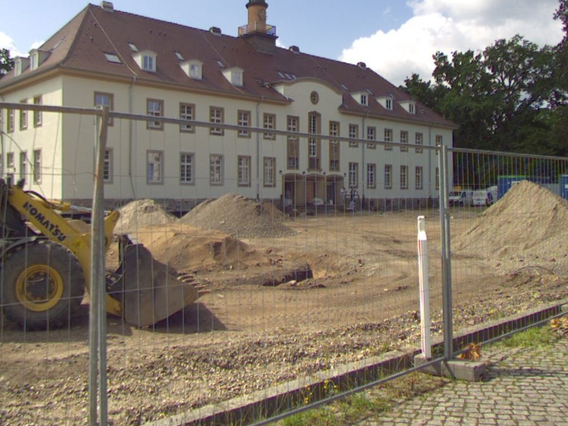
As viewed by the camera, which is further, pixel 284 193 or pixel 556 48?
pixel 556 48

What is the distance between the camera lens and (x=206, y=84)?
4640cm

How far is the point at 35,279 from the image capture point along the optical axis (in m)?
6.61

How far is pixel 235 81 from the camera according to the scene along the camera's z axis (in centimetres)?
5044

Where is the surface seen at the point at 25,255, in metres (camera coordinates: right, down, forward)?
(-2.88, 0.46, 6.48)

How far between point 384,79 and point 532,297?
6719cm

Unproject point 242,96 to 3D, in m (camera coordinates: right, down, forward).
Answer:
(-3.50, -9.37, 49.65)

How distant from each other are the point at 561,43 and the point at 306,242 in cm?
5958

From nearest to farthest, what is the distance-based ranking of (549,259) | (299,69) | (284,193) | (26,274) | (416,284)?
1. (26,274)
2. (416,284)
3. (549,259)
4. (284,193)
5. (299,69)

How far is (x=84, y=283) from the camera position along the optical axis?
21.8 feet

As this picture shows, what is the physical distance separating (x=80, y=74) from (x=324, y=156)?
25405mm

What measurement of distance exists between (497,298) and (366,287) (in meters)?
2.48

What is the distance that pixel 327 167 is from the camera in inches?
2270

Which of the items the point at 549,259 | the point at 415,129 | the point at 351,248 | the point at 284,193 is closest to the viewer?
the point at 549,259

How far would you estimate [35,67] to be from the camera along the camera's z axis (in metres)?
42.5

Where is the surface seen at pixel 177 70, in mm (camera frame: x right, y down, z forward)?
(-8436, -10857, 46454)

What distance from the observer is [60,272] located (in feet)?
21.9

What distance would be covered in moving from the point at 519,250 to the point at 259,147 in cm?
3538

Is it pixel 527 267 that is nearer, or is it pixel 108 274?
pixel 108 274

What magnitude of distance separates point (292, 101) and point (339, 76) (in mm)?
13709

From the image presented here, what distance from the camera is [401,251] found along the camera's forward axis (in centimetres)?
2008

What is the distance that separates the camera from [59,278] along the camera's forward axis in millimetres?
6734

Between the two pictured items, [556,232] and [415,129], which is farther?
[415,129]
